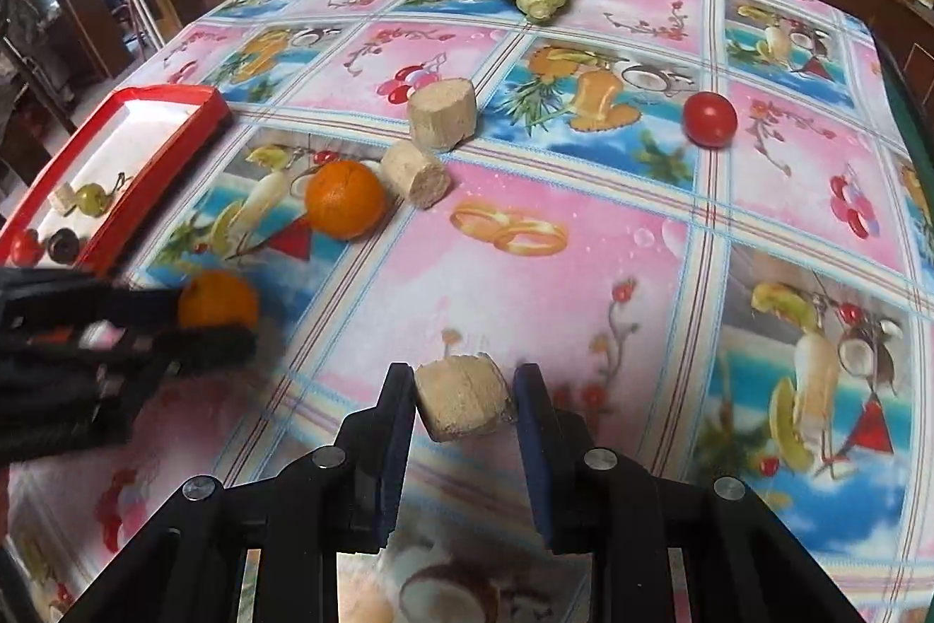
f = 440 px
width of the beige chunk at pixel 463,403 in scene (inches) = 0.9
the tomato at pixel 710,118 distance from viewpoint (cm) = 18.7
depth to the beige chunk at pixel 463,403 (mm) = 99
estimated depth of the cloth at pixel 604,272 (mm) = 170
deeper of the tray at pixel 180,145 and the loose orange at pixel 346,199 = tray
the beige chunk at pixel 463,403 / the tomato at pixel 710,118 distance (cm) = 18.9
